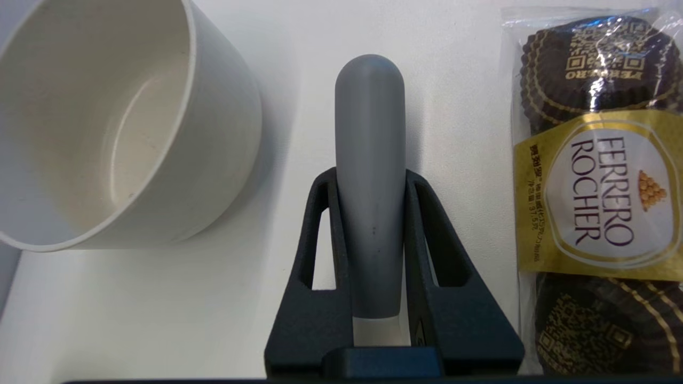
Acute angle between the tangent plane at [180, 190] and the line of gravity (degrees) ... 7
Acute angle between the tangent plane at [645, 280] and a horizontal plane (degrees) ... 7
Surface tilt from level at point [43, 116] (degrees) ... 81
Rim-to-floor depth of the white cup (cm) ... 5.3
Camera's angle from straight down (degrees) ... 24
